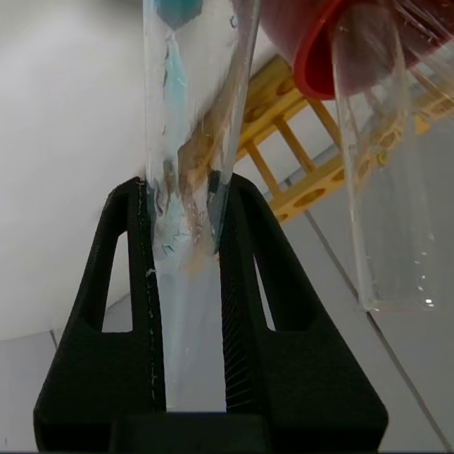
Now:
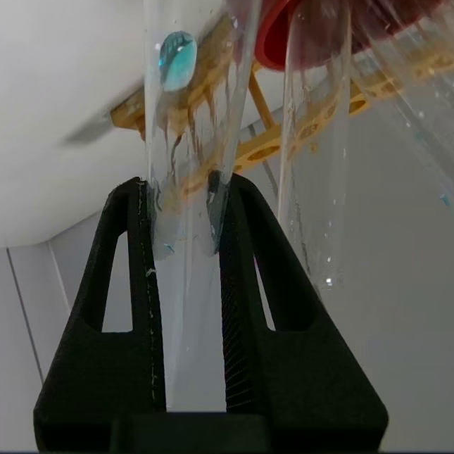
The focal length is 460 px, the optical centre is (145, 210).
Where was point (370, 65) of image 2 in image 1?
[418, 82]
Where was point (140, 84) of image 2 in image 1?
hidden
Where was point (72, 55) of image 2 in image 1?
[105, 121]
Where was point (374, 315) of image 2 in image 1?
out of view
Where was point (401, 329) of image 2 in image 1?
out of view
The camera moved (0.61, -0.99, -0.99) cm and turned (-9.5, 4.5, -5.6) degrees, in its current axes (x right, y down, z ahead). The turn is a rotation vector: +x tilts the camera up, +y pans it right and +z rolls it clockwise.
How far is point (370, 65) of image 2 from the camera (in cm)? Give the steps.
In image 1: (418, 82)
Lens distortion: small
Without the rotation = (418, 82) rotated by (9.5, -4.5, 5.6) degrees = (400, 30)
Disparity in y = 30 - 65 = -35 px
Pixels from centre = 30 - 210 = -180 px
Depth = (focal length × move down - pixels from centre × move ahead) / disparity = (460 × (-0.99) - (-180) × (-0.99)) / (-35) = (-455.4 - 178.2) / (-35) = -633.6 / (-35) = 18.1 cm
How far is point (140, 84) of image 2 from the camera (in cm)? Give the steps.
In image 1: hidden, so can't triangulate
Depth ≈ 34.7 cm
